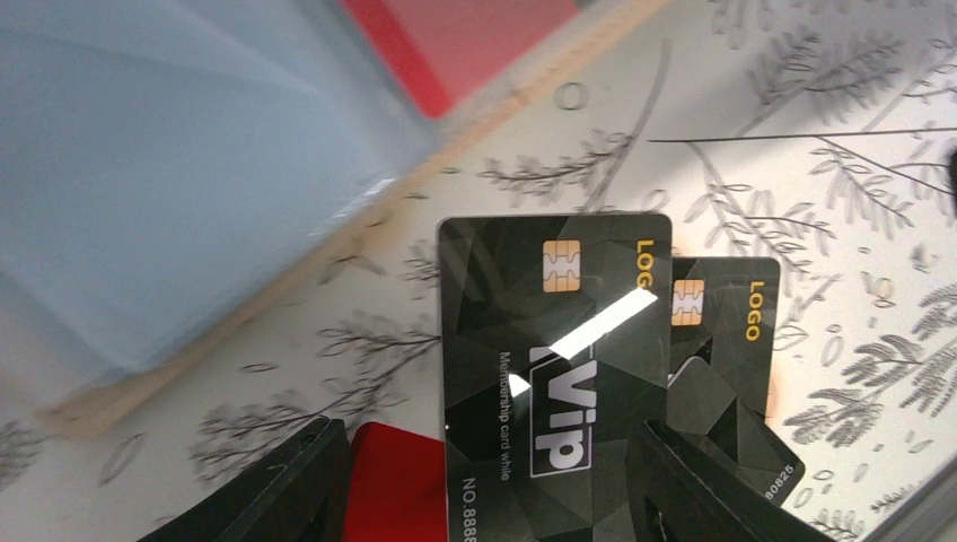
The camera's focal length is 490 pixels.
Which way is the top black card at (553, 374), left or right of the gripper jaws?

Hmm, right.

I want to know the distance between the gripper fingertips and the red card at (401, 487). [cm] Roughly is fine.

Approximately 2cm.

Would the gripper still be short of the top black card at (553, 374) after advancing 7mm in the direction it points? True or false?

True

